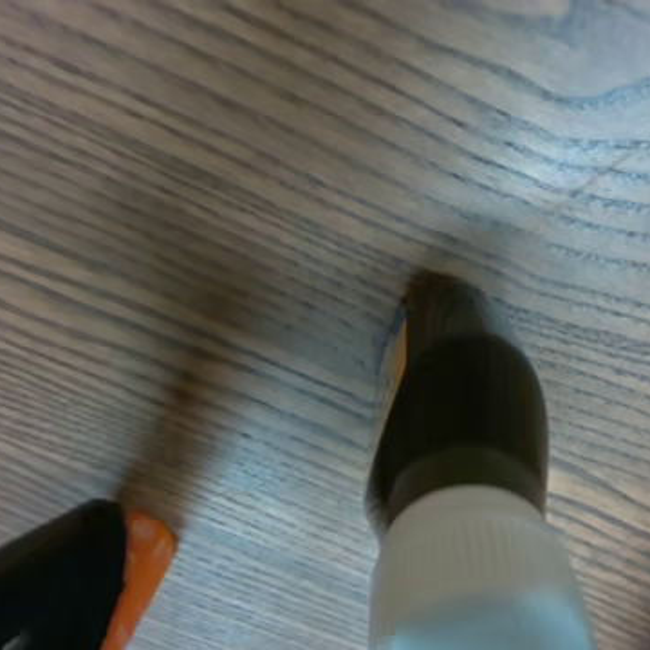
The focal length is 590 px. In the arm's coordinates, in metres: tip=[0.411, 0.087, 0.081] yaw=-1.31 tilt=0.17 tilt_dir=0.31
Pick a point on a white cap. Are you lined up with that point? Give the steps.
White cap: pixel (473, 571)
Going straight down, the gripper lands at: (392, 534)
Offset right in the image ≈ 0.011 m
Offset up in the image ≈ 0.010 m, ignoring height (the point only appears below the landing spot because of the viewpoint)
Image right, in the arm's axes = (cos(yaw), sin(yaw)) = (cos(-1.31), sin(-1.31)) = (0.258, -0.966)
Image up, in the arm's axes = (-sin(yaw), cos(yaw)) = (0.966, 0.258)
Move = offset right × image right + offset up × image up = 0.011 × (0.258, -0.966) + 0.010 × (0.966, 0.258) = (0.012, -0.008) m
Goal = tip + move = (0.411, 0.087) + (0.012, -0.008) = (0.423, 0.079) m
Distance to move = √(0.012² + (-0.008)²) = 0.014 m
Lined up (within 0.02 m)? 0.014 < 0.02, so yes
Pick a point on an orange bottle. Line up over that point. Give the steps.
Orange bottle: pixel (145, 560)
Going straight down, the gripper lands at: (392, 534)
Offset right in the image ≈ -0.079 m
Offset up in the image ≈ -0.065 m
Image right, in the arm's axes = (cos(yaw), sin(yaw)) = (cos(-1.31), sin(-1.31)) = (0.258, -0.966)
Image up, in the arm's axes = (-sin(yaw), cos(yaw)) = (0.966, 0.258)
Move = offset right × image right + offset up × image up = -0.079 × (0.258, -0.966) + (-0.065) × (0.966, 0.258) = (-0.083, 0.060) m
Goal = tip + move = (0.411, 0.087) + (-0.083, 0.060) = (0.328, 0.147) m
Distance to move = √((-0.083)² + 0.060²) = 0.102 m
Lined up before moving (within 0.02 m)? 0.102 ≥ 0.02, so no
